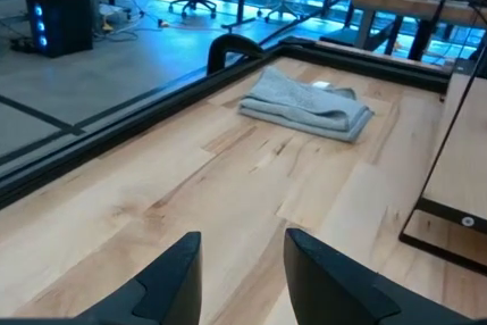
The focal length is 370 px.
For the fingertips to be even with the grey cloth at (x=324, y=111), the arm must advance 379 mm.
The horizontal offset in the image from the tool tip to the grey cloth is 138 mm to the right.
